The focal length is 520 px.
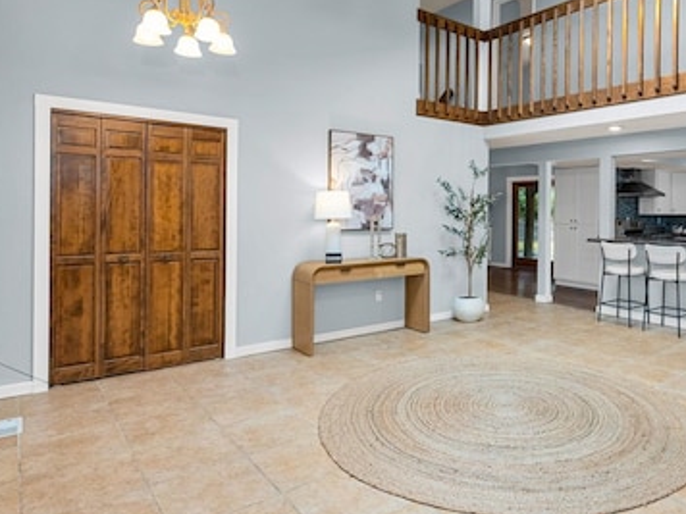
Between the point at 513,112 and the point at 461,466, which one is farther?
the point at 513,112

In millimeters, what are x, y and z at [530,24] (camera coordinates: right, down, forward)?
(2181, -2719, 5601)

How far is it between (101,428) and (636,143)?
19.6ft

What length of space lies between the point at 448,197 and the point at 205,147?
280cm

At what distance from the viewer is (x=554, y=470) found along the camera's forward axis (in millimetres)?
2692

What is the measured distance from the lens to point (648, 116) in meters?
4.39

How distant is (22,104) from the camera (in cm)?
429

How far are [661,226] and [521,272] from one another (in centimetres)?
293

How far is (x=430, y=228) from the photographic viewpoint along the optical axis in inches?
242

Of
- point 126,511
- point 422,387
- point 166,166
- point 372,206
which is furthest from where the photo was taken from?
point 372,206

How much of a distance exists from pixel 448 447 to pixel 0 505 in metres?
2.15

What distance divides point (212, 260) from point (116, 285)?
0.75m

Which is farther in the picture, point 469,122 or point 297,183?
point 469,122

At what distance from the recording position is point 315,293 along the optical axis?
5.44 metres

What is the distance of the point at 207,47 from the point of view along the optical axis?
486cm

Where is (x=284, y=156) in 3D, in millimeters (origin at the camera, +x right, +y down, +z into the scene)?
(-520, -980, 5199)

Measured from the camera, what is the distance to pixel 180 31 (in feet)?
15.9

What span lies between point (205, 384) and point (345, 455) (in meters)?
1.77

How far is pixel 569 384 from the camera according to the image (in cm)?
391

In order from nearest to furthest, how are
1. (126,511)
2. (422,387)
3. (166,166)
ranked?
(126,511), (422,387), (166,166)

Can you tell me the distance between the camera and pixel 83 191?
4.55 m

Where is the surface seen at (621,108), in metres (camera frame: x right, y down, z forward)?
(2.70, -1.44, 4.58)

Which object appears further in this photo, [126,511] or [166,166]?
[166,166]
